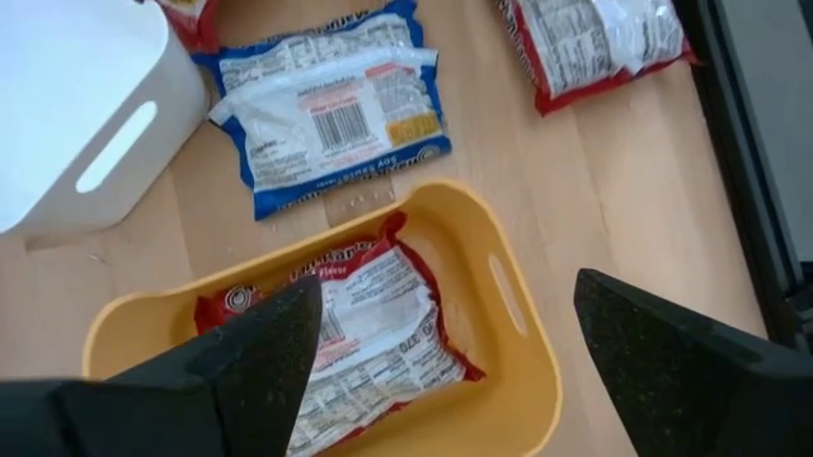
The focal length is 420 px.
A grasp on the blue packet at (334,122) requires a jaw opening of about 0.072 m.
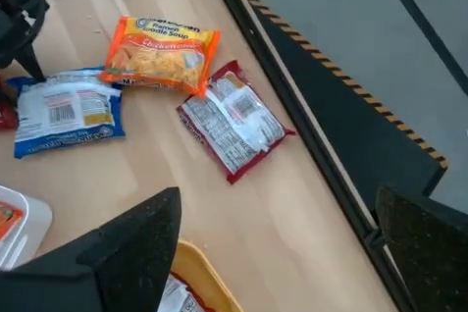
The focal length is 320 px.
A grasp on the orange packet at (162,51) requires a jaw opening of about 0.099 m.
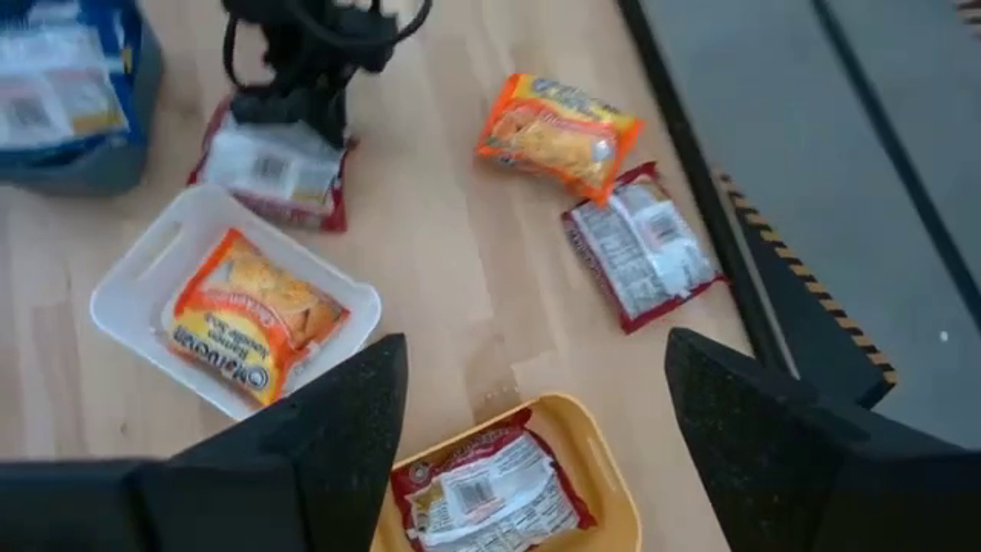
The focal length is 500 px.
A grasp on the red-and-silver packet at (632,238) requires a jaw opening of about 0.101 m.
